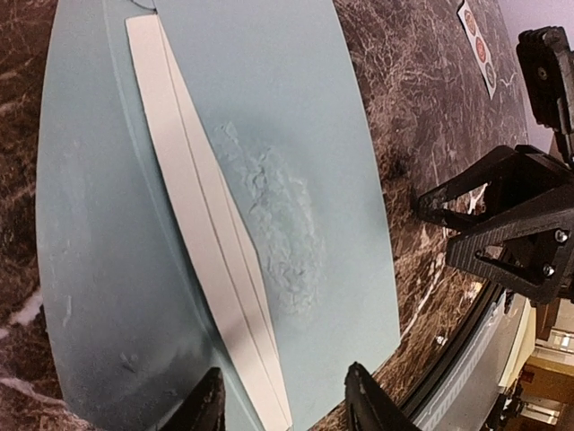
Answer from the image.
Input: closest to cam between the surface at (243, 86) and the surface at (84, 206)? Return JSON.
Output: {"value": "surface at (84, 206)"}
Input: I want to know how far the surface at (208, 235) is from the camera. Report lengths in cm. Return JSON.
Output: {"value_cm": 10.3}
Input: Please tell me the depth of the surface at (389, 400) as seen from the camera. Report lengths in cm. Return JSON.
Output: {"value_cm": 6.7}
Input: what is distance of the surface at (236, 224) to the camera
Report lengths in cm. Return JSON.
Output: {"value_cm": 10.9}
Input: What's the distance to the surface at (319, 382) from the camera position, in cm? Return JSON.
Output: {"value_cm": 14.2}
Input: Depth to the surface at (384, 91), please. Report lengths in cm. Return JSON.
Output: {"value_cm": 16.0}
